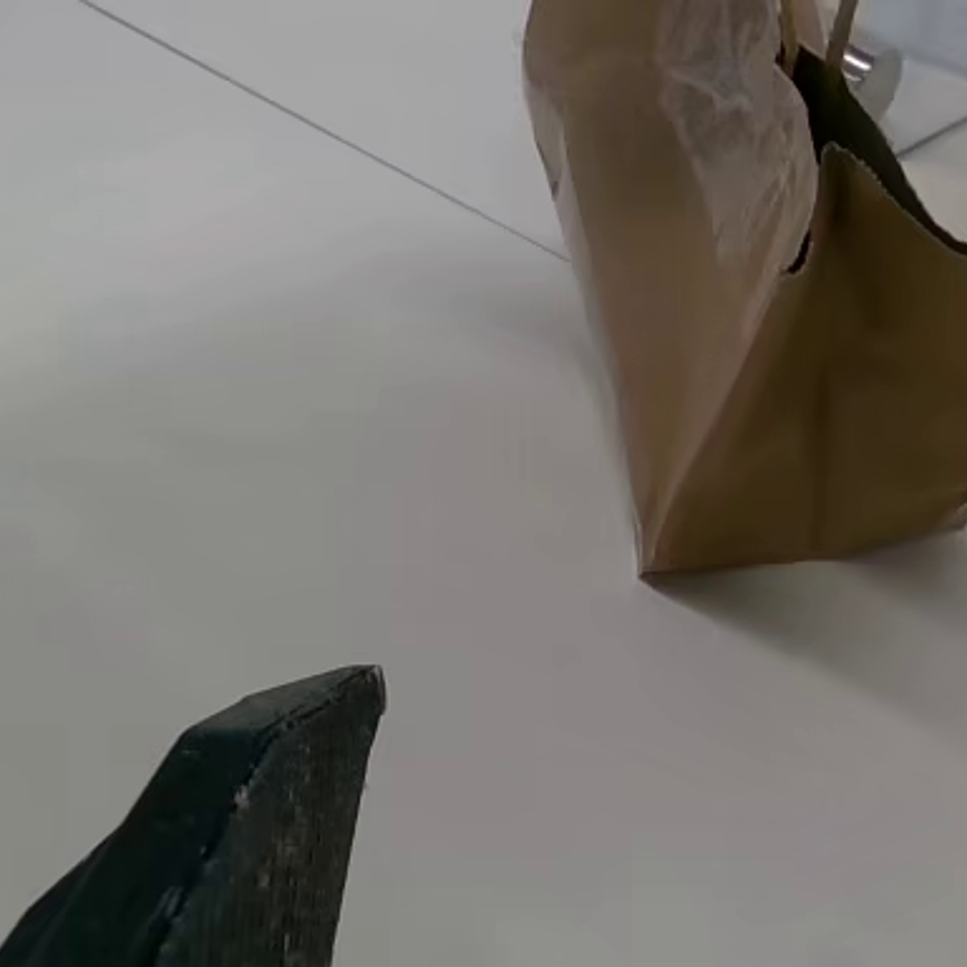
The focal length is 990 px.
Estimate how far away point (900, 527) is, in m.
0.283
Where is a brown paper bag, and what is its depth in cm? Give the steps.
Pixel: (809, 384)
Opposite edges: (586, 303), (929, 219)
Span in the image = √((929 − 586)² + (303 − 219)²) = 353 px
Physical span ≈ 8.5 cm
Distance = focal length × physical span ÷ span in the image = 990 × 8.5 ÷ 353 = 23.8 cm
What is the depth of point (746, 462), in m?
0.246
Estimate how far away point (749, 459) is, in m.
0.246
